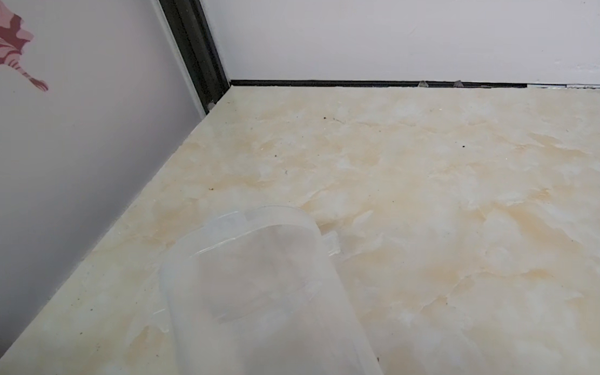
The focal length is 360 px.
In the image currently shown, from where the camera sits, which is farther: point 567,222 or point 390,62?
point 390,62

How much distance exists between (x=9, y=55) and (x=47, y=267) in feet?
0.48

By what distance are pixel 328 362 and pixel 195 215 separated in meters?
0.16

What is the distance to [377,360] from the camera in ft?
0.59

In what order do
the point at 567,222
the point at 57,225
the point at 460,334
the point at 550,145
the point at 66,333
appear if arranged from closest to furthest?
the point at 460,334, the point at 567,222, the point at 66,333, the point at 550,145, the point at 57,225

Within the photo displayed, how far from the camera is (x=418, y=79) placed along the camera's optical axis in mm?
428

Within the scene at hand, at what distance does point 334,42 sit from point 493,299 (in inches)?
13.30

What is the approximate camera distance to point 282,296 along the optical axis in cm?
22.6

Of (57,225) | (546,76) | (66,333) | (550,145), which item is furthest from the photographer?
(546,76)

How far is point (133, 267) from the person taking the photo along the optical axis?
0.887 feet

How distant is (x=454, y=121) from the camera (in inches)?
13.03

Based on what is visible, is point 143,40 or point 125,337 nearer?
point 125,337

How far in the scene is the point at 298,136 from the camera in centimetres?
35.7

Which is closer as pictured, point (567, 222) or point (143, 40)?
point (567, 222)

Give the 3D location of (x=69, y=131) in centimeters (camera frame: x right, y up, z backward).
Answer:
(-18.3, 4.0, -35.4)

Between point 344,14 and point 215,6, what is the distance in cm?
15.0

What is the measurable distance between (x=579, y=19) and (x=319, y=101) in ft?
0.92

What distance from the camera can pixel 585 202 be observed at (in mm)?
227

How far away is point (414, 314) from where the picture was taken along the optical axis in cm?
19.5

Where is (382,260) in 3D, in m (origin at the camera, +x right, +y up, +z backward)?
(0.055, -0.045, -0.229)

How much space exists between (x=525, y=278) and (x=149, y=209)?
28.0cm

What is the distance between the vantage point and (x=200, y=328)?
22.2 cm

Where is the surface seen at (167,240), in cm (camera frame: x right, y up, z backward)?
(-9.1, -3.7, -28.4)
